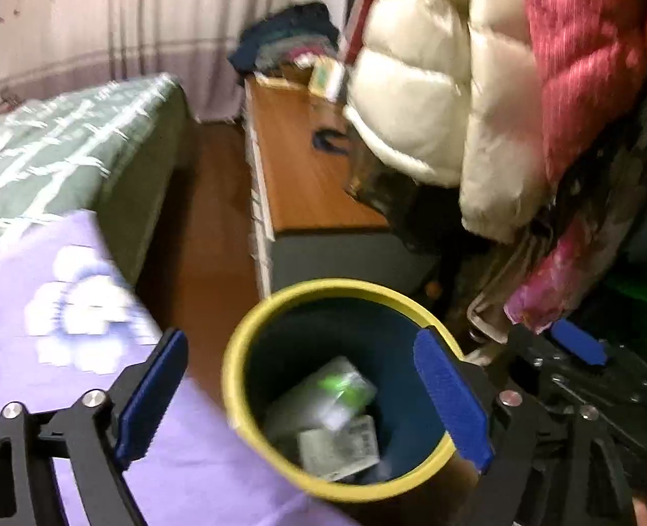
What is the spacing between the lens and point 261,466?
16.3 centimetres

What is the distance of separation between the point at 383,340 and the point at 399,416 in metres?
0.107

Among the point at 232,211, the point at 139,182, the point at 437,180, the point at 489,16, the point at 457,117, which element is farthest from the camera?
the point at 232,211

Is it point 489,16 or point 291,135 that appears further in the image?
point 291,135

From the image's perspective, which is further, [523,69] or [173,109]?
[173,109]

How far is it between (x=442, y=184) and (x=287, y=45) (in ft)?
6.192

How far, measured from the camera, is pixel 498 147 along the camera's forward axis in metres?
0.254

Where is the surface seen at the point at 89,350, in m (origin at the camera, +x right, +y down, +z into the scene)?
(-0.175, 0.069, 0.187)

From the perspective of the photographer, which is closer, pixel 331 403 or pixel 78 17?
pixel 331 403

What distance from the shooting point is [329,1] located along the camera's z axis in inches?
72.62

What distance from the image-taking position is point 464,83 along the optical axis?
0.868 ft

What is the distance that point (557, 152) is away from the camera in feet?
0.665

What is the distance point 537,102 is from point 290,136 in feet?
2.858

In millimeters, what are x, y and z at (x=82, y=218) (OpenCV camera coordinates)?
(-254, -45, 265)

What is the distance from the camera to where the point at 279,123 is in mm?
1073

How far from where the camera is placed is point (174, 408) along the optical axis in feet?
0.581

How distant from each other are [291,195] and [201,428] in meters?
0.595

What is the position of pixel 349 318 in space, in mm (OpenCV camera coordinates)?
(31, 64, 367)

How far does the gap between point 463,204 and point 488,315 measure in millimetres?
171

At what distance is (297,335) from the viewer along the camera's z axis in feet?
1.154

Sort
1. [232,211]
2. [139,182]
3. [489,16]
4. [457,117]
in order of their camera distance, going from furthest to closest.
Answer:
[232,211]
[139,182]
[457,117]
[489,16]

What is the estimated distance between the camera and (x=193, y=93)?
7.428ft

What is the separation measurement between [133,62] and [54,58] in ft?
2.782
